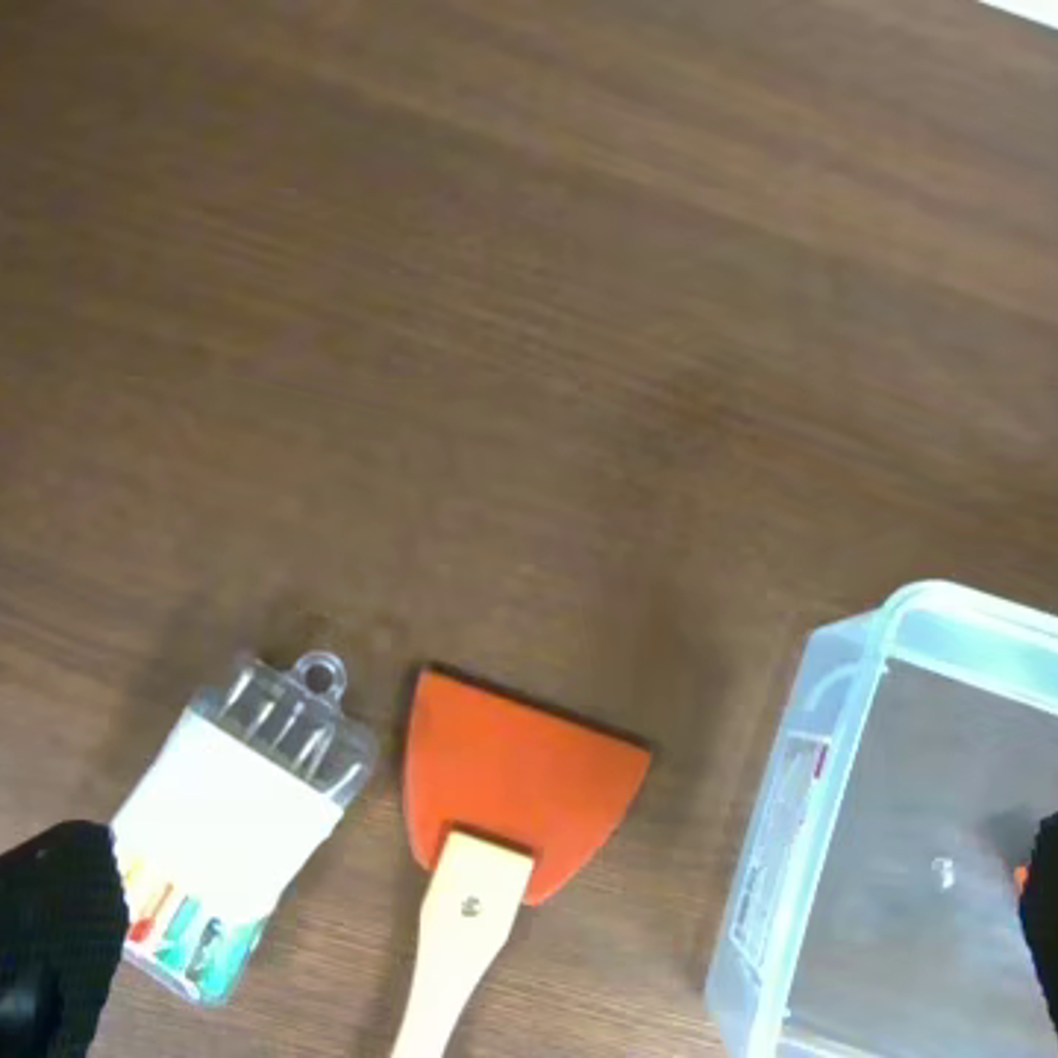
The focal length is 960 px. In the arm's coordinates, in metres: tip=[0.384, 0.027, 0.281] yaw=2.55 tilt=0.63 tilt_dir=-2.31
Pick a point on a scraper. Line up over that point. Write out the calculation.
Scraper: at (524, 780)
Spot straight below the gripper: (496, 735)
Offset right in the image ≈ 0.011 m
Offset up in the image ≈ -0.017 m
Image right, in the arm's axes = (cos(yaw), sin(yaw)) = (cos(2.55), sin(2.55)) = (-0.830, 0.558)
Image up, in the arm's axes = (-sin(yaw), cos(yaw)) = (-0.558, -0.830)
Move = offset right * image right + offset up * image up = 0.011 * (-0.830, 0.558) + (-0.017) * (-0.558, -0.830) = (0.000, 0.020) m
Goal = tip + move = (0.384, 0.027) + (0.000, 0.020) = (0.384, 0.047) m
Length of the move = sqrt(0.000^2 + 0.020^2) = 0.02000 m
Lined up already (within 0.02 m)? 0.02000 >= 0.02, so no
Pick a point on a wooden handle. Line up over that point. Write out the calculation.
Wooden handle: at (477, 886)
Spot straight below the gripper: (496, 735)
Offset right in the image ≈ -0.006 m
Offset up in the image ≈ -0.054 m
Image right, in the arm's axes = (cos(yaw), sin(yaw)) = (cos(2.55), sin(2.55)) = (-0.830, 0.558)
Image up, in the arm's axes = (-sin(yaw), cos(yaw)) = (-0.558, -0.830)
Move = offset right * image right + offset up * image up = -0.006 * (-0.830, 0.558) + (-0.054) * (-0.558, -0.830) = (0.035, 0.041) m
Goal = tip + move = (0.384, 0.027) + (0.035, 0.041) = (0.419, 0.068) m
Length of the move = sqrt(0.035^2 + 0.041^2) = 0.054 m
Lined up already (within 0.02 m)? 0.054 >= 0.02, so no
